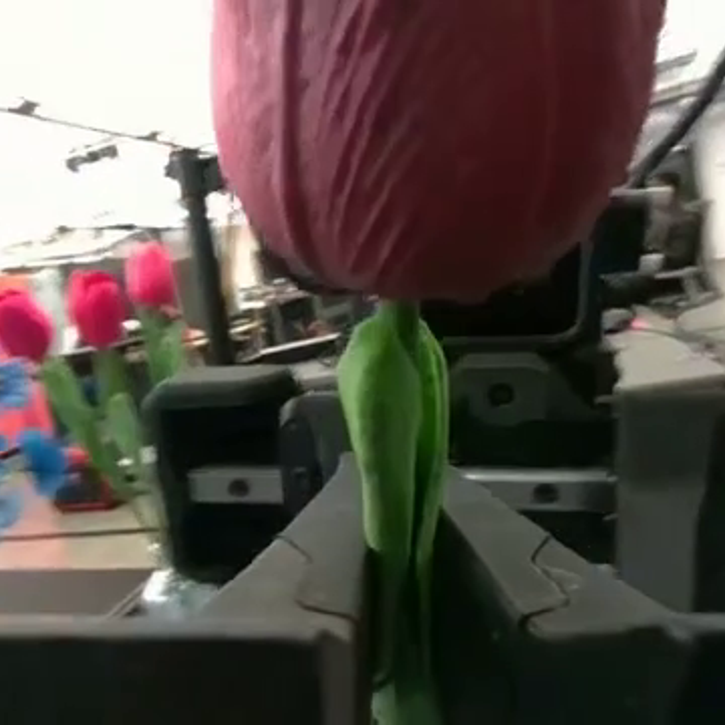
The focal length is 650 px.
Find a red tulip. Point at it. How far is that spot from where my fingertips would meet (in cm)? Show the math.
Where the fingertips would meet: at (396, 482), depth ≈ 11.0 cm
Red tulip: at (425, 121), depth ≈ 6.4 cm
Ahead = object depth - fingertip depth = 6.4 - 11.0 = -4.6 cm
Right of the fingertips ≈ -0.1 cm
Down from the fingertips ≈ -4.3 cm
Straight-line distance = sqrt(ahead^2 + right^2 + down^2) = sqrt((-4.6)^2 + (-0.1)^2 + (-4.3)^2) = 6.3 cm
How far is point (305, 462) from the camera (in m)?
0.157
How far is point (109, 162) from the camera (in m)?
5.012
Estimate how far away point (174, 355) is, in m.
0.466
